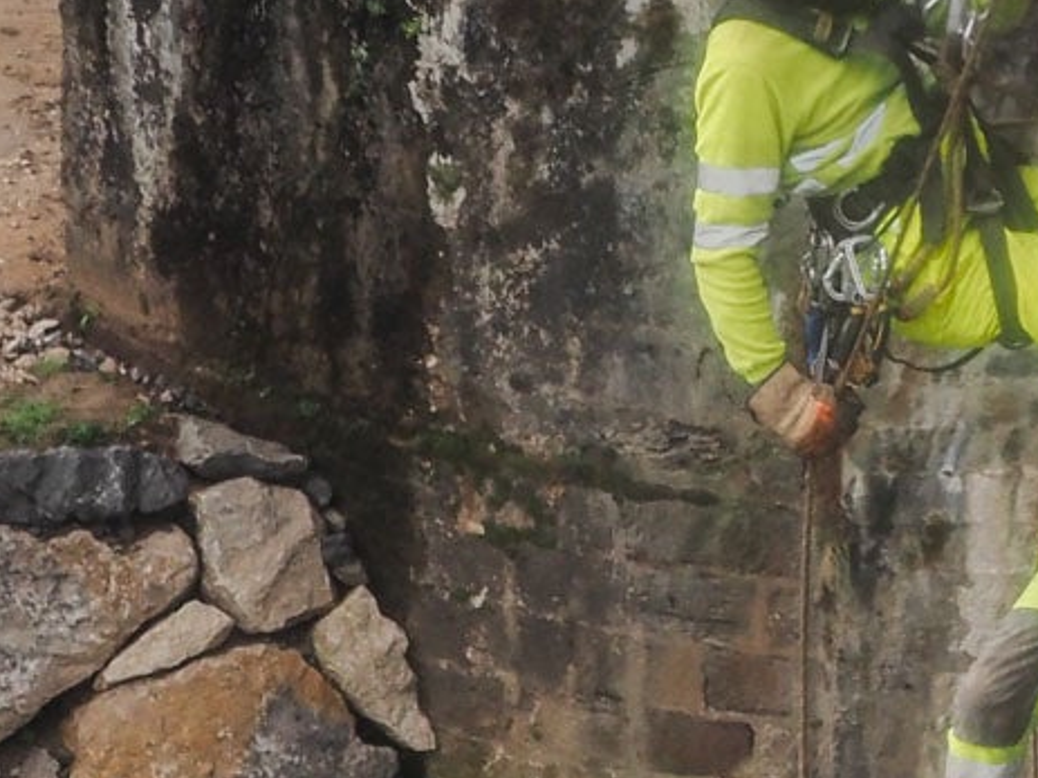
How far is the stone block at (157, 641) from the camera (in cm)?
1173.4
